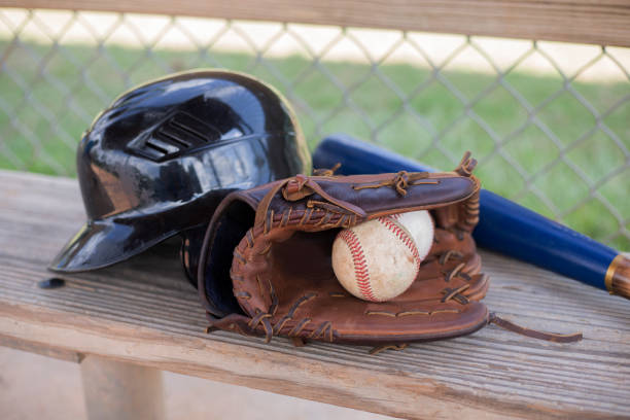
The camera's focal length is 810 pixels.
**How long is the black baseball helmet at column 177, row 163 at its longest point, in cm?**
Probably 26.9 cm.

**How far from the helmet brim at column 104, row 245 is the baseball glove at column 300, row 271, in cm?**
18.9 cm

